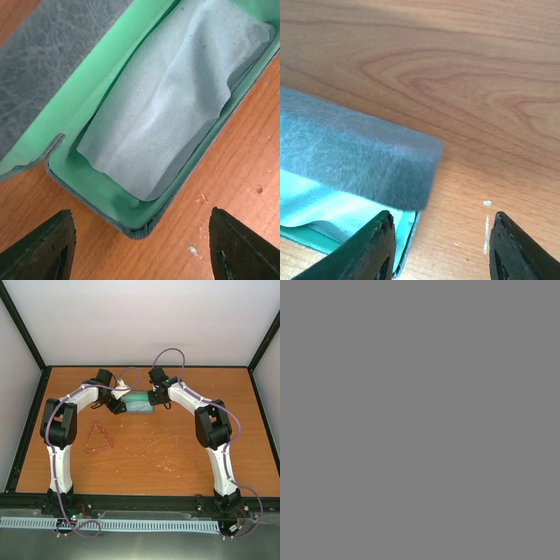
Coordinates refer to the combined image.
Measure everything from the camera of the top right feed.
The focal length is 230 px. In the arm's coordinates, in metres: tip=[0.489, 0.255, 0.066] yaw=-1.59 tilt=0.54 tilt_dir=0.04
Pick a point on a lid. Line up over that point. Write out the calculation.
Lid: pixel (339, 153)
Going straight down, the gripper lands at: (446, 198)
Error right in the image ≈ -0.028 m
Error up in the image ≈ 0.027 m
Image right, in the arm's axes = (cos(yaw), sin(yaw)) = (cos(-1.59), sin(-1.59)) = (-0.019, -1.000)
Image up, in the arm's axes = (-sin(yaw), cos(yaw)) = (1.000, -0.019)
Move = error right * image right + error up * image up = -0.028 * (-0.019, -1.000) + 0.027 * (1.000, -0.019) = (0.028, 0.027) m
Target = tip + move = (0.489, 0.255) + (0.028, 0.027) = (0.517, 0.282) m
Length of the move = sqrt(0.028^2 + 0.027^2) = 0.039 m
Already lined up (within 0.02 m)? 0.039 >= 0.02, so no
